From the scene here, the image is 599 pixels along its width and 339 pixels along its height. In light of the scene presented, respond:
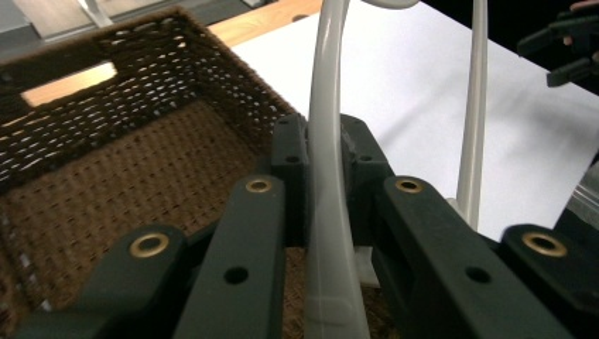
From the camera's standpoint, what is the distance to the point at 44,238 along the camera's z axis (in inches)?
11.49

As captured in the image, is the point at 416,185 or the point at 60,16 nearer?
the point at 416,185

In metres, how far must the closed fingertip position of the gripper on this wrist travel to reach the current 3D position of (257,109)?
0.21

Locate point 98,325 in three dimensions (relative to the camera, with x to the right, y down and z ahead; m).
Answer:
(-0.028, 0.022, 0.042)

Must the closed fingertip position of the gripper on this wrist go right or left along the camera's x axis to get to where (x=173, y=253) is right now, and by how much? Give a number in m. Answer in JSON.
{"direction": "left", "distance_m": 0.030}

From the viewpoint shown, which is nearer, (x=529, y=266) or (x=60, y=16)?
(x=529, y=266)

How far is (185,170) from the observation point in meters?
0.35

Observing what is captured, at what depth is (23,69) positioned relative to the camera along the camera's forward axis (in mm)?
272

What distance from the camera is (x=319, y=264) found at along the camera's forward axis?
0.08 meters

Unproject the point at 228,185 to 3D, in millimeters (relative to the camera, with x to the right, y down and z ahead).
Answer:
(-81, 18, 348)

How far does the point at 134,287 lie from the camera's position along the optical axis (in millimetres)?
54

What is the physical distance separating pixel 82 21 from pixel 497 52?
184.7 centimetres

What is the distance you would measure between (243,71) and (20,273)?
270mm

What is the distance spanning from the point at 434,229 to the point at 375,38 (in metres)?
0.57

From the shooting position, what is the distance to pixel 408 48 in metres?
0.56

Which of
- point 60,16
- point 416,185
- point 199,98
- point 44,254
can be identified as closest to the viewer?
point 416,185

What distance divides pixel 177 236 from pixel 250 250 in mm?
18

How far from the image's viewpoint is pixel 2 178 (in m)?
0.32

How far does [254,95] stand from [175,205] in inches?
5.67

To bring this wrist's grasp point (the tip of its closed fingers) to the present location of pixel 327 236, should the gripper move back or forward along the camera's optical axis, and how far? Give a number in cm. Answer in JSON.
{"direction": "back", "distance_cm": 2.7}

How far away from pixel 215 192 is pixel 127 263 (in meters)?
0.29

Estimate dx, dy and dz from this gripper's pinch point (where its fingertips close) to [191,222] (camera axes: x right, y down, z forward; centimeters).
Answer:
(-11.7, 5.9, 20.9)

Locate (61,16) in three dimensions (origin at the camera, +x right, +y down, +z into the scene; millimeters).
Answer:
(-1202, -776, 1536)

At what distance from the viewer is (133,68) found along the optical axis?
34.0 centimetres

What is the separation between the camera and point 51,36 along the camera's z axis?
1449 millimetres

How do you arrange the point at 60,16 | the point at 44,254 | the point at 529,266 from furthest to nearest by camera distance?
the point at 60,16
the point at 44,254
the point at 529,266

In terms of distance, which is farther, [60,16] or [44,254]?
[60,16]
